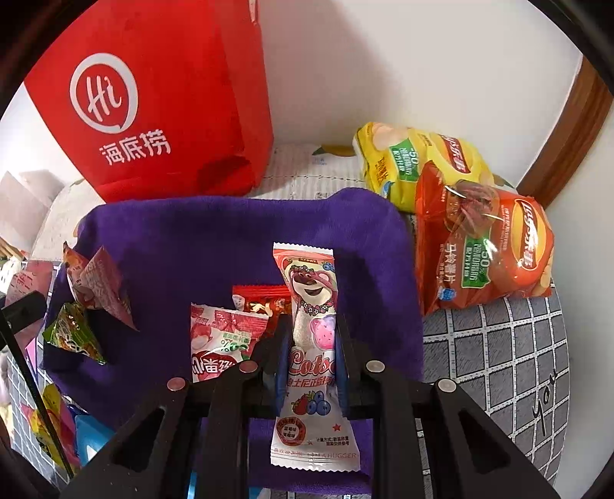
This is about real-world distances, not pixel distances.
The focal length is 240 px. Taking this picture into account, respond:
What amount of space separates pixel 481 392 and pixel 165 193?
35.8cm

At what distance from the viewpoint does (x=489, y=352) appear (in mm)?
158

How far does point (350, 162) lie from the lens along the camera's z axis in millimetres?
262

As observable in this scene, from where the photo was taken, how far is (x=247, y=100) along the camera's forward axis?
6.06 inches

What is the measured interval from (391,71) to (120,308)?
0.363 metres

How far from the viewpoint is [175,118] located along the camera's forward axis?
0.133 meters

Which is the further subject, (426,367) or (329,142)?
(329,142)

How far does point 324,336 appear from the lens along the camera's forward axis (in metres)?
0.106

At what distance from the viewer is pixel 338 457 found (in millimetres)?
73

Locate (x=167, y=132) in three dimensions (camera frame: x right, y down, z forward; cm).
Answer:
(-11.5, -10.3, 14.3)

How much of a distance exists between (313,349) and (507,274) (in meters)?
0.177

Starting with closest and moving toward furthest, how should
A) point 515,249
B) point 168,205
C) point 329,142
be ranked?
point 515,249
point 168,205
point 329,142

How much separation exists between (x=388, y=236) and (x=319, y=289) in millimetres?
77

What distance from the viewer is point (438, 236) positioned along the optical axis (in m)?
0.158

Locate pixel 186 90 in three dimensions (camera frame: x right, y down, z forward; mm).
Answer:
(-86, -117, 114)

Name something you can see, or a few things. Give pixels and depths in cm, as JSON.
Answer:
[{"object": "bear packet", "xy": [313, 307], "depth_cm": 11.5}]

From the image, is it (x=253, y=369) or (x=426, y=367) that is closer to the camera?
(x=253, y=369)

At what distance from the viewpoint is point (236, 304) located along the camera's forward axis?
0.165m
